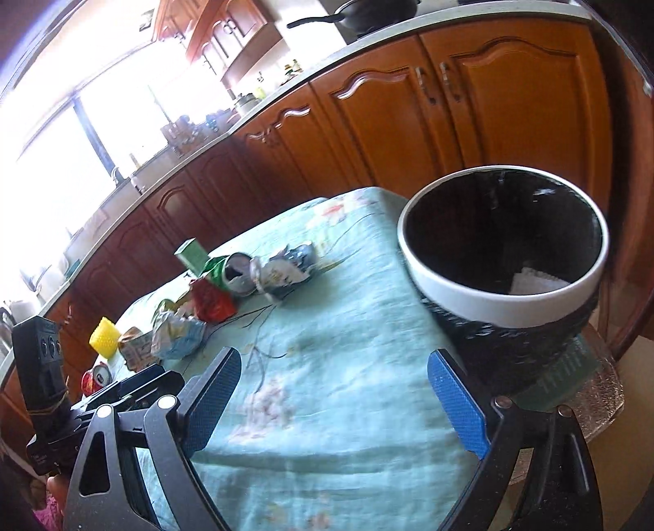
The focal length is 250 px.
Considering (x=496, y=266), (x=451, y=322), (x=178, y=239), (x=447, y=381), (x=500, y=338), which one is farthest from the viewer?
(x=178, y=239)

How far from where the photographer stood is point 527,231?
23.4 centimetres

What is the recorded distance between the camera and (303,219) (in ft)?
1.344

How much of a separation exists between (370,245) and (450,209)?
10.8cm

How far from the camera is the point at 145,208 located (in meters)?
1.199

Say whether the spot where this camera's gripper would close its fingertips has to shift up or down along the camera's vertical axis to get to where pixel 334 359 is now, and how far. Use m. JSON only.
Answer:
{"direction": "down", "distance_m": 0.024}

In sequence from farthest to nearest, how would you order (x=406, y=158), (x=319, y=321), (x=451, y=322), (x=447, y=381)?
(x=406, y=158)
(x=319, y=321)
(x=451, y=322)
(x=447, y=381)

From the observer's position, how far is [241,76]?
152.6cm

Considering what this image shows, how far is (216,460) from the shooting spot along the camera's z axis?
15.4 centimetres

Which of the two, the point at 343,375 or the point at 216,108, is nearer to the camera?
the point at 343,375

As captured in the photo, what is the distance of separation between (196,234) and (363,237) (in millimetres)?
1521

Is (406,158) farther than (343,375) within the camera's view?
Yes

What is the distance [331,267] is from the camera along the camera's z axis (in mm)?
272

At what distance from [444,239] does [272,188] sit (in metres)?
1.512

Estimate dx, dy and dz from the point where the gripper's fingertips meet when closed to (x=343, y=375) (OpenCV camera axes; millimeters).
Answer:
(7, 32, 43)

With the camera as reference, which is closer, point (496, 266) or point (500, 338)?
point (500, 338)

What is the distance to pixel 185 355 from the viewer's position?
0.273m

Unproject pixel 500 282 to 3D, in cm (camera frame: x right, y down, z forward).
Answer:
(20.8, 0.2, 26.2)

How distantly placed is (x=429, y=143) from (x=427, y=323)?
68.2 cm

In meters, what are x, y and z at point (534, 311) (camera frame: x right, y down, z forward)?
(0.128, 0.020, 0.120)

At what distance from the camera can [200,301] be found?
28.8 centimetres

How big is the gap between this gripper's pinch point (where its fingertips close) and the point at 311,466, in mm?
84

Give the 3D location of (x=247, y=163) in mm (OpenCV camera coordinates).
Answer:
(-569, -788, 1505)

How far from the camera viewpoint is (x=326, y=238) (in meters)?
0.327

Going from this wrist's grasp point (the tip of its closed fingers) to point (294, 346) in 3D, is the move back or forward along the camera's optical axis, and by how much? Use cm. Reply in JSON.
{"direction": "forward", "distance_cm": 8.4}

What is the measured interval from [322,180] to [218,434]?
116.4 centimetres

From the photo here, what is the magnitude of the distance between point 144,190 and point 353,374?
2059mm
